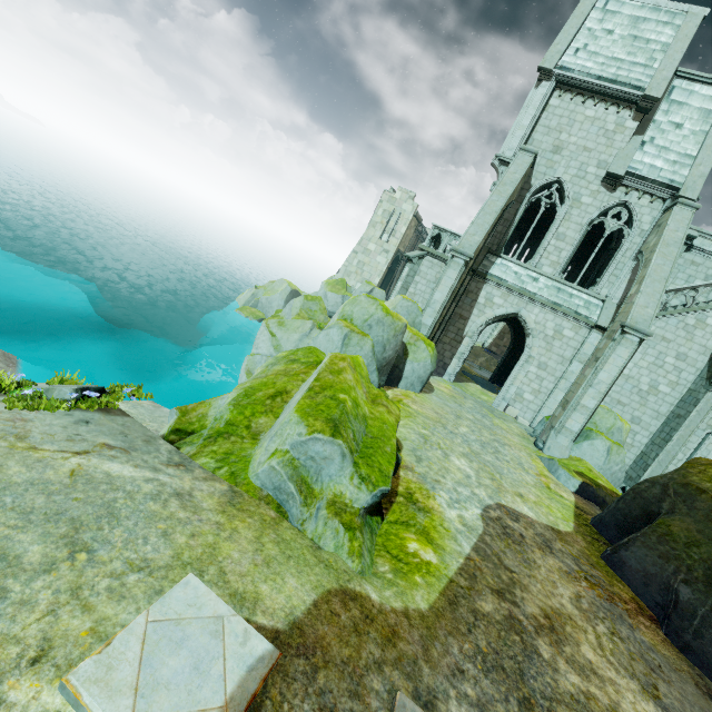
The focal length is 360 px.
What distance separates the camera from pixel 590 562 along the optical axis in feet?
24.3

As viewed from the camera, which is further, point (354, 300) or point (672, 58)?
point (672, 58)

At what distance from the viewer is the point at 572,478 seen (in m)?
11.4

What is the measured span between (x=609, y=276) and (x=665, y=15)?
1291 centimetres

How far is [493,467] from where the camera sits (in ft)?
32.9

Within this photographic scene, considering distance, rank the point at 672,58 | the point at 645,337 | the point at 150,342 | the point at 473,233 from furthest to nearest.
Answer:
the point at 150,342 > the point at 672,58 > the point at 473,233 > the point at 645,337

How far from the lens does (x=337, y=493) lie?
198 inches

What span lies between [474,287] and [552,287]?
3697 mm

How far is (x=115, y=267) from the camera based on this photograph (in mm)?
70875

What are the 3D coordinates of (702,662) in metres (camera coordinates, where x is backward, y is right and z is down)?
(-5.71, 5.56, 4.92)

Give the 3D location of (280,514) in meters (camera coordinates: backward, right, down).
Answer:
(-4.89, -1.03, 2.18)

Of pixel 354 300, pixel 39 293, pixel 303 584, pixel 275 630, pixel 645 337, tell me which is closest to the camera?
pixel 275 630

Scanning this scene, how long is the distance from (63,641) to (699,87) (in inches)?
1110

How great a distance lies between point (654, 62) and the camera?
16.5 m

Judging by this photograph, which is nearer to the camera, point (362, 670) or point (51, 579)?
point (51, 579)

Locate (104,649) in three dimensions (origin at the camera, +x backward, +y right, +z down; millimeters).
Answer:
(-2350, -1663, 1935)

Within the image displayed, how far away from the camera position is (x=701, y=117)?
16.9 meters

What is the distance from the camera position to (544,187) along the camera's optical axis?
1981cm

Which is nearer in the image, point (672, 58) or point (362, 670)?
point (362, 670)

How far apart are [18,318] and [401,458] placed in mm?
27389

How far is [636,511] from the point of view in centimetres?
870

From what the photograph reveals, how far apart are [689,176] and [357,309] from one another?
1674 cm

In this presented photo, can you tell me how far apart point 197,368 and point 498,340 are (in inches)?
1217
